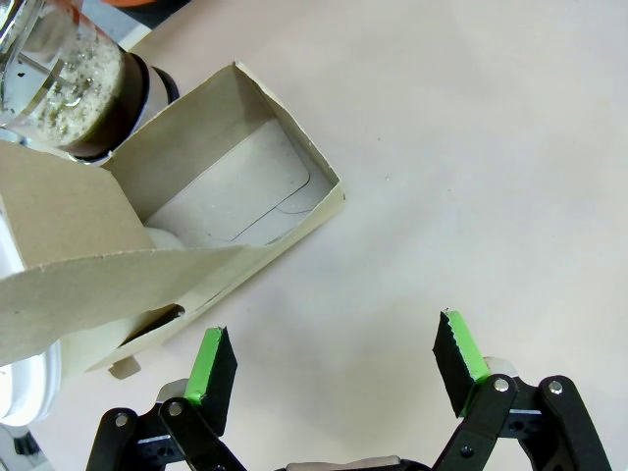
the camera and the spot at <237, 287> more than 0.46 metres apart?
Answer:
No.
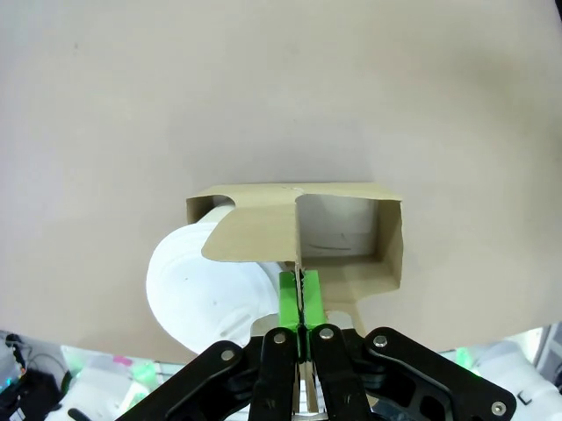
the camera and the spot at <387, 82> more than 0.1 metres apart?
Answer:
Yes.
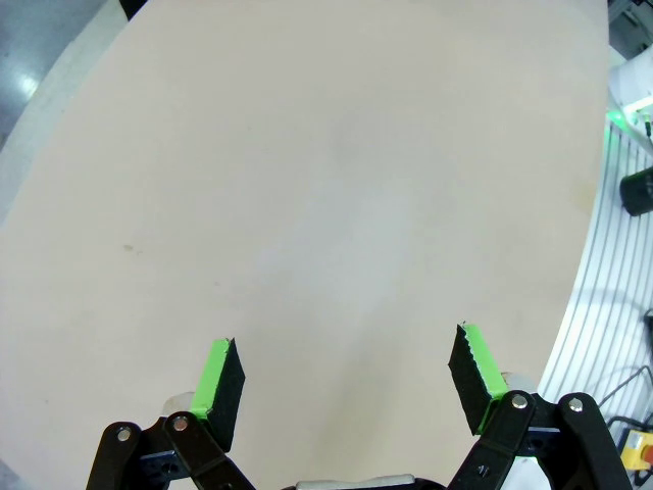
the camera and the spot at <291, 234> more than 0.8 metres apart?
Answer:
No.
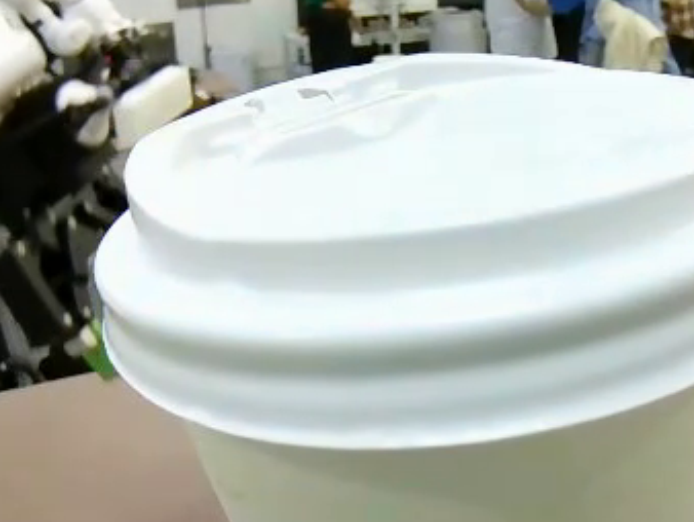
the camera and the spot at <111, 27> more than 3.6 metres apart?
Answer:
No.
